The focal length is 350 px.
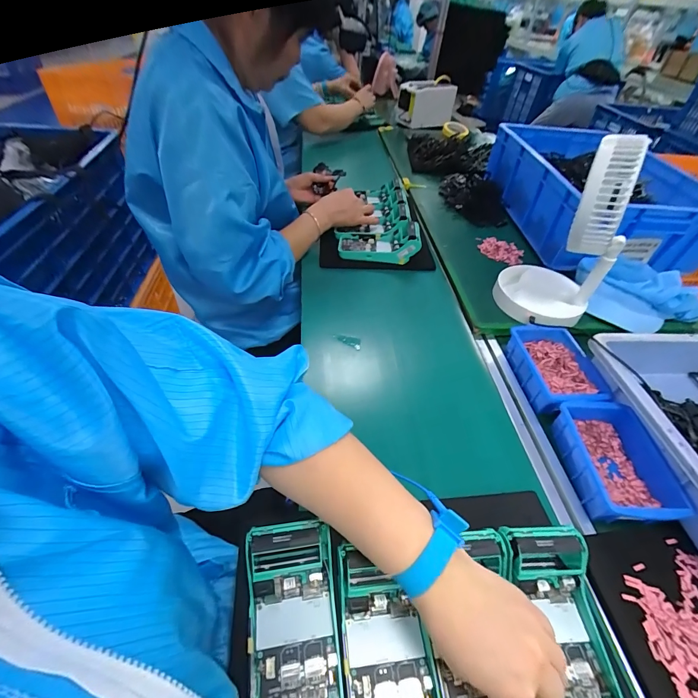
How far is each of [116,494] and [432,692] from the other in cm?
29.9

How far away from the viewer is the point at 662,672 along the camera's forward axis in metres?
0.312

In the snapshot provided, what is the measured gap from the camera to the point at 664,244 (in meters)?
0.657

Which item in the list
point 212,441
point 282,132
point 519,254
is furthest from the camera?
point 282,132

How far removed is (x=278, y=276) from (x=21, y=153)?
0.668m

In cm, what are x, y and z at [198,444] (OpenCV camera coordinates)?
(-10.1, 6.4, 23.2)

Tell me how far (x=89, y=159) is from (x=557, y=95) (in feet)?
6.444

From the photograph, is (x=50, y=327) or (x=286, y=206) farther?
(x=286, y=206)

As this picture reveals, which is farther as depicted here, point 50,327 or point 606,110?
point 606,110

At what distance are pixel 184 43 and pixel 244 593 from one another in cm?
65.5

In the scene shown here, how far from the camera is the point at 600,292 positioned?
62.3 centimetres

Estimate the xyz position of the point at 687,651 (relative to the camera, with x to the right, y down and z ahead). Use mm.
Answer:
(314, 280, 320)

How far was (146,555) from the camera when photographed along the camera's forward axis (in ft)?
0.690

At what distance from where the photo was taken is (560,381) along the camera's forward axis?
513mm

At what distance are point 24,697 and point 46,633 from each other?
24mm

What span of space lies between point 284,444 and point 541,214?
72.5 centimetres

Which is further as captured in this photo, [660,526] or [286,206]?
[286,206]

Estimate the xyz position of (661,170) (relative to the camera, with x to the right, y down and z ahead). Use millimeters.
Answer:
(655, -375, 725)

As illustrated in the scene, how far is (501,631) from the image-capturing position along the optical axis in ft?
0.813

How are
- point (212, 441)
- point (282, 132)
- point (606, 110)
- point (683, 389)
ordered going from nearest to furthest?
point (212, 441), point (683, 389), point (282, 132), point (606, 110)

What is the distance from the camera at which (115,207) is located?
35.15 inches

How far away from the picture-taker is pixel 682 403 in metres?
0.503

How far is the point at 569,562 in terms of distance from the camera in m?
0.315
